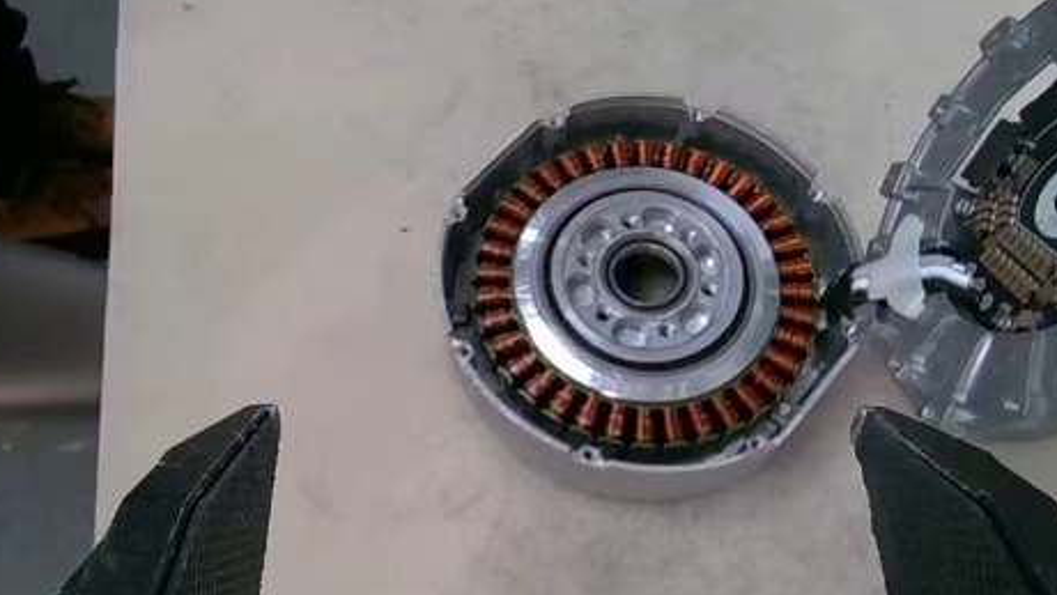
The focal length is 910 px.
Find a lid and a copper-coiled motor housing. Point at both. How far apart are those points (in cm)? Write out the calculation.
Lid: pixel (1048, 212), depth ~ 15.7 cm
Copper-coiled motor housing: pixel (642, 258), depth ~ 20.4 cm
Offset in the image plane ~ 6.3 cm
Depth offset = 20.4 - 15.7 = 4.7 cm
Total distance = sqrt(offset in the image plane**2 + depth offset**2) = sqrt(6.3**2 + 4.7**2) = 7.9 cm
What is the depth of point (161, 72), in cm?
25.8
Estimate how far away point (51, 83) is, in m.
1.083
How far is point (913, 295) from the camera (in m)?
0.173
